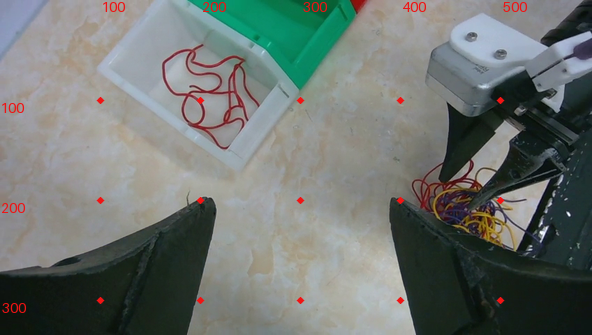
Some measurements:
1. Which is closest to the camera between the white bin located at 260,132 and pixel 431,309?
pixel 431,309
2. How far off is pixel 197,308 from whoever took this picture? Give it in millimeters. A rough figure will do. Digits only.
344
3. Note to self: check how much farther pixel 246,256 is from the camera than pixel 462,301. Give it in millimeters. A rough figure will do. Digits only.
271
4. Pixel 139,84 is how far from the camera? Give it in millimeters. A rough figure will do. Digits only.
366
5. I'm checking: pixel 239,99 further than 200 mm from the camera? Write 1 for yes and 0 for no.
1
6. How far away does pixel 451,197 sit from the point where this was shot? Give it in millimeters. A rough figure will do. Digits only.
322
